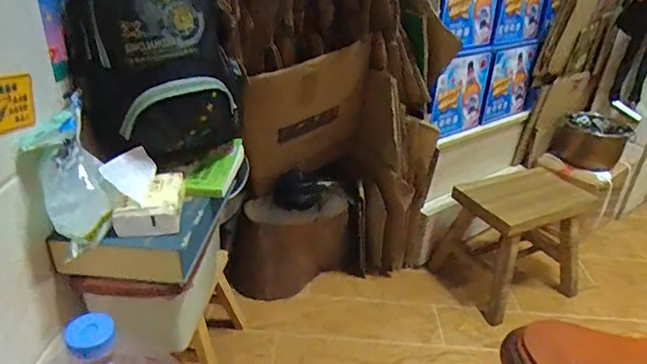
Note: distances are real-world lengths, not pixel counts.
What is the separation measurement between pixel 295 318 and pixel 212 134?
22.61 inches

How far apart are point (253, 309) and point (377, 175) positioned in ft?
1.655

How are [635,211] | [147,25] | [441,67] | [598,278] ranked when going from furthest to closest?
[635,211] > [598,278] > [441,67] > [147,25]

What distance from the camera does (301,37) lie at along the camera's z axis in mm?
1041

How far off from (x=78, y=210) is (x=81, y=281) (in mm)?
144

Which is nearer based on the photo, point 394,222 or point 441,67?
point 441,67

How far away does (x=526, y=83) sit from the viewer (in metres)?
1.531

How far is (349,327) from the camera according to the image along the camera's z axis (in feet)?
4.123

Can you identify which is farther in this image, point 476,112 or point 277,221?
point 476,112

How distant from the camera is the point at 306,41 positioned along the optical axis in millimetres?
1069

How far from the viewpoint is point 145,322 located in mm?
833

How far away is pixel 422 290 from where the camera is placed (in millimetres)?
1420

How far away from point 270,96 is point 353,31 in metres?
0.232

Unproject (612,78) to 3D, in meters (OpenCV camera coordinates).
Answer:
(1.033, -0.368, 1.753)

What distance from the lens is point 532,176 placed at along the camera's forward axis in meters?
1.425

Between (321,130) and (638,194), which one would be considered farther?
(638,194)

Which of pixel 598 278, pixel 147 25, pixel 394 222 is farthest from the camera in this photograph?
pixel 598 278

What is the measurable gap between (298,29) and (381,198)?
57.8cm

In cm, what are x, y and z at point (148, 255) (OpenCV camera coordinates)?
(-28.1, 11.8, 78.7)

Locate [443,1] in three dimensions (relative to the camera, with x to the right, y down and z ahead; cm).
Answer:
(28.3, -42.7, 116.3)

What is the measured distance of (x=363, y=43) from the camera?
1.092 meters

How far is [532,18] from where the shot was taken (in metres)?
1.451

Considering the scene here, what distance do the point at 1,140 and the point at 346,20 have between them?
0.680m
